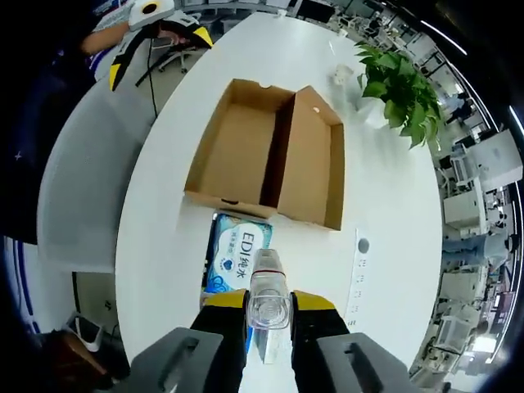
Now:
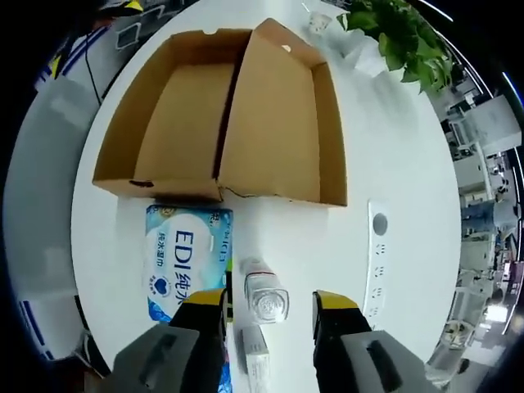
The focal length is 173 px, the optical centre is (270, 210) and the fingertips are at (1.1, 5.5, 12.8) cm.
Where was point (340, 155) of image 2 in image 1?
[340, 196]
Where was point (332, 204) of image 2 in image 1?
[331, 228]
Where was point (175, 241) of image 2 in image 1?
[242, 238]
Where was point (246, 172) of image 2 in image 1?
[287, 204]
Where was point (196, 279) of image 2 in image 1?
[252, 262]
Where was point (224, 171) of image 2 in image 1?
[281, 204]
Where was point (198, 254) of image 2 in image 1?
[255, 247]
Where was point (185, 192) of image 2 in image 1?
[252, 211]
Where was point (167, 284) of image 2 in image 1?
[232, 264]
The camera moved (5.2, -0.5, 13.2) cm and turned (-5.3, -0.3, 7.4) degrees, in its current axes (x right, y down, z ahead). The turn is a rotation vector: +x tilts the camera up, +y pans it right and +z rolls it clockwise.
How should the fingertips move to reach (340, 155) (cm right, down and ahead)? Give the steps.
In image 1: (340, 196)
Lens distortion: too large to triangulate
Depth by eye ≈ 22.1 cm
Right of the camera ≈ 9.7 cm
Down from the camera ≈ -7.7 cm
From the fingertips = (right, down, depth) - fingertips = (9.7, -7.7, 22.1) - (1.1, 5.5, 12.8) = (8.6, -13.2, 9.3) cm
Between the fingers? no
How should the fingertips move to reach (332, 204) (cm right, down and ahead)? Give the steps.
In image 1: (331, 228)
Lens distortion: small
With the camera's turn undone = (331, 228) rotated by (5.3, 0.3, -7.4) degrees = (333, 204)
Shift in x = 333 - 332 = 1 px, too small to triangulate
Depth by eye ≈ 21.9 cm
Right of the camera ≈ 8.2 cm
Down from the camera ≈ -0.8 cm
From the fingertips = (right, down, depth) - fingertips = (8.2, -0.8, 21.9) - (1.1, 5.5, 12.8) = (7.1, -6.3, 9.1) cm
Between the fingers? no
